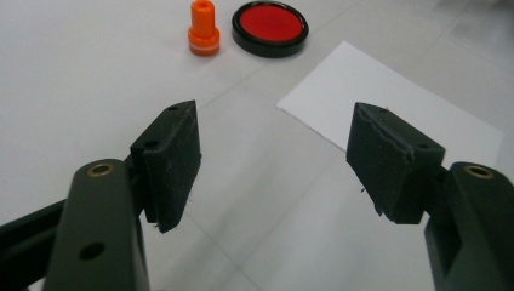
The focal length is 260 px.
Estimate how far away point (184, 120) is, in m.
0.094
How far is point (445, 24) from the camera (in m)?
0.288
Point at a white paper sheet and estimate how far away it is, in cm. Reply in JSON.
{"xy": [350, 79], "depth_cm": 22.1}
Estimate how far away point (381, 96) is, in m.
0.214
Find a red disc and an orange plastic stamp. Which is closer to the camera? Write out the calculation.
Red disc: pixel (270, 22), depth ≈ 23.4 cm
Orange plastic stamp: pixel (204, 33), depth ≈ 20.5 cm
Depths: 20.5 < 23.4
Answer: orange plastic stamp
